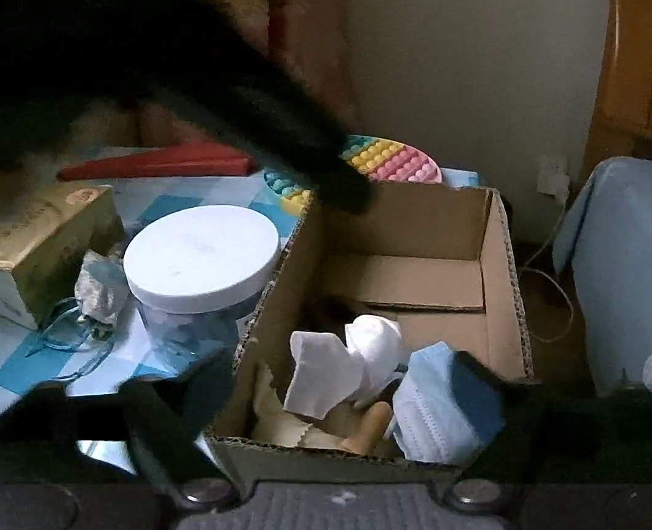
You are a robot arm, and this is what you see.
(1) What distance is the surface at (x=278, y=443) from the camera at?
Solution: Roughly 7.4in from the viewpoint.
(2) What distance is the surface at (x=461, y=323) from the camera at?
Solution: Roughly 11.6in from the viewpoint.
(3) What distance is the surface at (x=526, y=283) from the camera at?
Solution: Roughly 44.0in from the viewpoint.
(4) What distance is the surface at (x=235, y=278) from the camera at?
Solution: Roughly 9.4in from the viewpoint.
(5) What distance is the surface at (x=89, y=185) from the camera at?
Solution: Roughly 14.3in from the viewpoint.
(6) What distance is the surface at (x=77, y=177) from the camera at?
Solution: Roughly 20.2in from the viewpoint.
